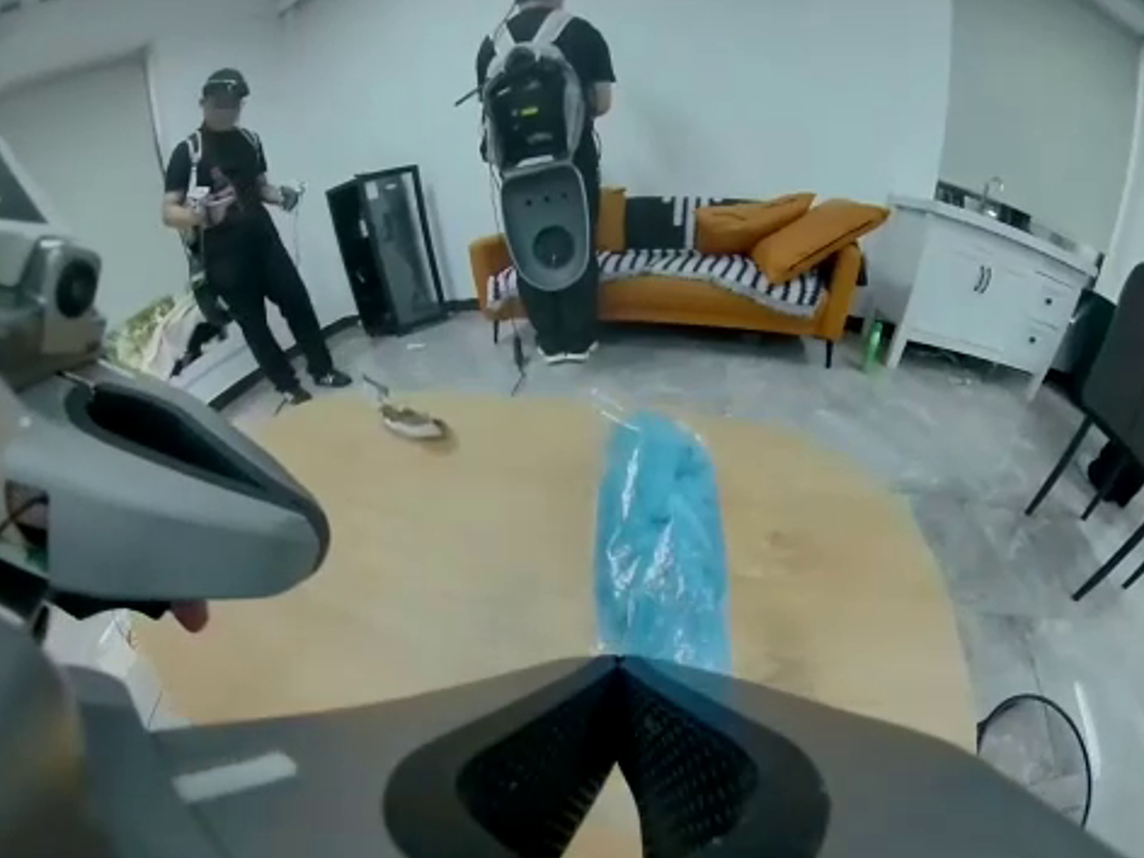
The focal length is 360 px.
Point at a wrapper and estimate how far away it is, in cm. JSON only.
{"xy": [660, 522], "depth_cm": 13.1}
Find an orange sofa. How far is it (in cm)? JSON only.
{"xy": [691, 265], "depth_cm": 141.3}
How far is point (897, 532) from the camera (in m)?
0.290
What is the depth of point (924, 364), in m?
1.546
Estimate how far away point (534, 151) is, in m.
1.060
